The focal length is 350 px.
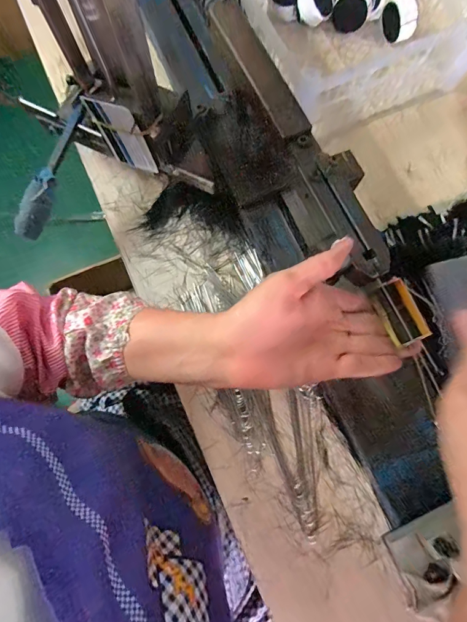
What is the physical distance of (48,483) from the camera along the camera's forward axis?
193 mm

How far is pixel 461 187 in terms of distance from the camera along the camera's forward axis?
460 millimetres

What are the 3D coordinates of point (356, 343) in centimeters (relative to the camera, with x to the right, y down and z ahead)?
(9.7, 2.5, 27.1)

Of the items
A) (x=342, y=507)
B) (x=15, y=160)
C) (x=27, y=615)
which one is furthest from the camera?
(x=15, y=160)

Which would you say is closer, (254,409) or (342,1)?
(254,409)

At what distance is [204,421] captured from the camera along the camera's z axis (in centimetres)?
40.9

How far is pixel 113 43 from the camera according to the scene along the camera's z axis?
28.9 cm

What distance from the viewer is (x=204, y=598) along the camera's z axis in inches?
9.12

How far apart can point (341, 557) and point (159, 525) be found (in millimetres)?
246

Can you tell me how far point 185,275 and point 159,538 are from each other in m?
0.290

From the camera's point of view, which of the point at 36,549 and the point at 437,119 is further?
the point at 437,119

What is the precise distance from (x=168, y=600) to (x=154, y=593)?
0.011m

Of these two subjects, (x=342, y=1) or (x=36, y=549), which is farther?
(x=342, y=1)

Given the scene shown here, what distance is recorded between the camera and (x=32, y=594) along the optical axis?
0.153 metres

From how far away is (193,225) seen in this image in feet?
1.513

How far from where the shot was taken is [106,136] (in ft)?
1.208

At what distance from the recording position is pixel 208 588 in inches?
9.49

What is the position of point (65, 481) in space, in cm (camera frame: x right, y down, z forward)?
(-9.8, 9.9, 20.2)

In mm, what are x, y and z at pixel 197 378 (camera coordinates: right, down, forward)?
(-28, 53, 270)

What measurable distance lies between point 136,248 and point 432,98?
47.6cm

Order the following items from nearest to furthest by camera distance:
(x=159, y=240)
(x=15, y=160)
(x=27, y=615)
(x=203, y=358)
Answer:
(x=27, y=615) → (x=203, y=358) → (x=159, y=240) → (x=15, y=160)

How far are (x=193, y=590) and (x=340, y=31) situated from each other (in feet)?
2.252

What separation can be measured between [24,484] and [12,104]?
1.148 metres
